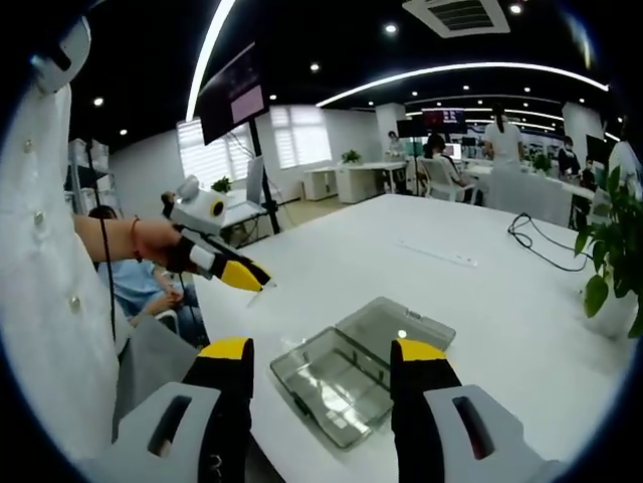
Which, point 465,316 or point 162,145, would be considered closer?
point 465,316

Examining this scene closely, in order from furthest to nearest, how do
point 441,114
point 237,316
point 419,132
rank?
point 419,132, point 441,114, point 237,316

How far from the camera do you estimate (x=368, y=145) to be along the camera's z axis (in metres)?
6.283

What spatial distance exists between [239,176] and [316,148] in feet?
7.366

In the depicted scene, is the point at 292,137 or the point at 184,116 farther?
the point at 292,137

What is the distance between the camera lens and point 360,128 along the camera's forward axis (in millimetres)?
6005

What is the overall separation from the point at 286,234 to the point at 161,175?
4.795 metres

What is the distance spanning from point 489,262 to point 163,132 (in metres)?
5.858

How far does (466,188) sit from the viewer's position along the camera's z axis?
67.40 inches

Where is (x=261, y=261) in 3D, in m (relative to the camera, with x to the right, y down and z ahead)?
(-0.200, 0.048, 0.684)

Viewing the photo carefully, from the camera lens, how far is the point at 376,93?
456.9 cm

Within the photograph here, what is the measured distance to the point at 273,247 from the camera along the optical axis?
2.566 feet

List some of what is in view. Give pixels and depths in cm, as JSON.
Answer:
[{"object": "box", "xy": [342, 377], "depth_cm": 26.7}]

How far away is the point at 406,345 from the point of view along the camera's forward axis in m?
0.088

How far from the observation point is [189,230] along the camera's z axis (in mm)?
248

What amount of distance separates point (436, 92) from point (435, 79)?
761mm

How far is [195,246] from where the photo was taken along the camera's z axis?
22.2 cm

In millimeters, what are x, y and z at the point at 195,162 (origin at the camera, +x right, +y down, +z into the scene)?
(-2958, -1962, 4059)
